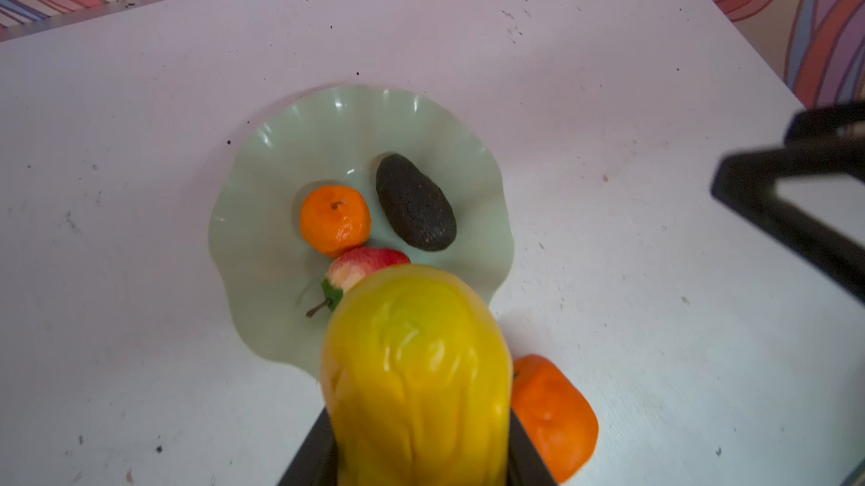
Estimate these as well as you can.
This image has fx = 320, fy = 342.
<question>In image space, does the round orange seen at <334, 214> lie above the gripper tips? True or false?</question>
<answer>True.</answer>
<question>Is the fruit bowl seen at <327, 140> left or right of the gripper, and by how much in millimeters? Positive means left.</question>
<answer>67</answer>
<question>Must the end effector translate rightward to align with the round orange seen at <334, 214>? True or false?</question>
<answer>False.</answer>
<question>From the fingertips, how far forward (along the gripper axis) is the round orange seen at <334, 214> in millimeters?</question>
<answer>176</answer>
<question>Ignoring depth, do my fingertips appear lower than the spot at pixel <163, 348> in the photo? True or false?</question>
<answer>True.</answer>
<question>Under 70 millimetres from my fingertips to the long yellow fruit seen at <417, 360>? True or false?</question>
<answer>True.</answer>
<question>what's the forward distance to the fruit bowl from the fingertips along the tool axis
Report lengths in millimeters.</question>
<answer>226</answer>
